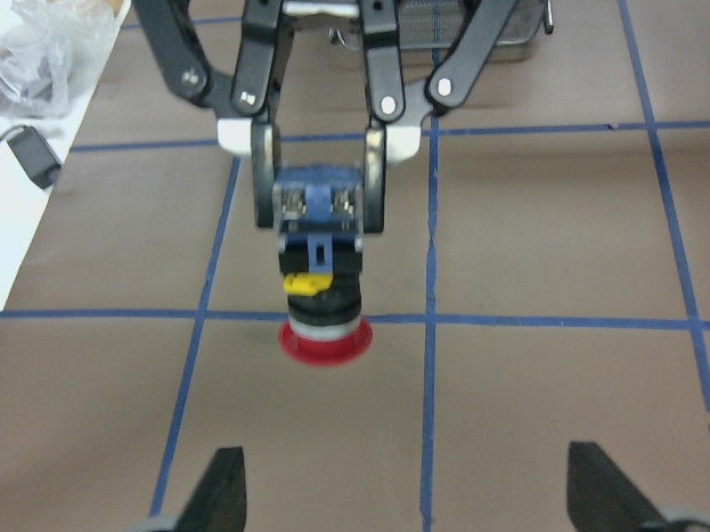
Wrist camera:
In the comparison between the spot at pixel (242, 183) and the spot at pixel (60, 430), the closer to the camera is the spot at pixel (60, 430).
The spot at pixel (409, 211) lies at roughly 21.7 inches from the camera.
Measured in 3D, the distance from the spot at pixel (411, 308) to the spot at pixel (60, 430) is 13.8 inches.
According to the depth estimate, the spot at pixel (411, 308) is 20.0 inches from the camera.
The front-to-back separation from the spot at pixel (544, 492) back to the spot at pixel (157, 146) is 7.6 inches.
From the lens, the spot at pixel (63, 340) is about 21.1 inches away.
